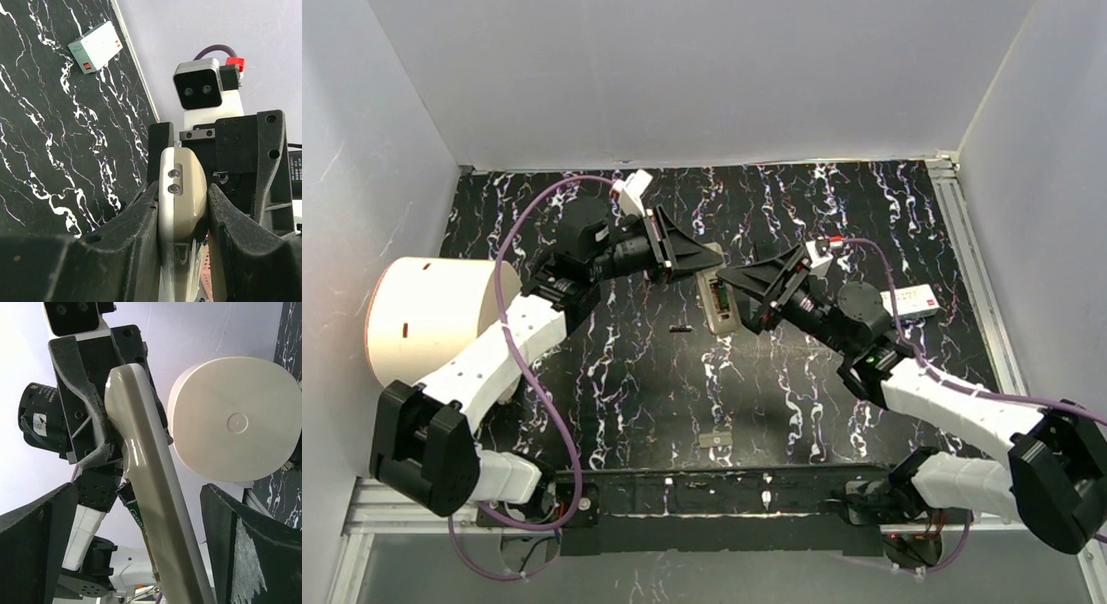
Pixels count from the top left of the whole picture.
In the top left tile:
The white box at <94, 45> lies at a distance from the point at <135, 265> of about forty-nine centimetres.
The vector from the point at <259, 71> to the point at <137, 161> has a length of thirty-six centimetres.
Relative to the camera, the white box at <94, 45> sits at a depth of fifty centimetres.
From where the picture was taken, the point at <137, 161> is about sixty-four centimetres away.
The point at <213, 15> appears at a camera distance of sixty-one centimetres.
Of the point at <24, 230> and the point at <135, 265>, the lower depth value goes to the point at <135, 265>.
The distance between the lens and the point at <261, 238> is seven centimetres.
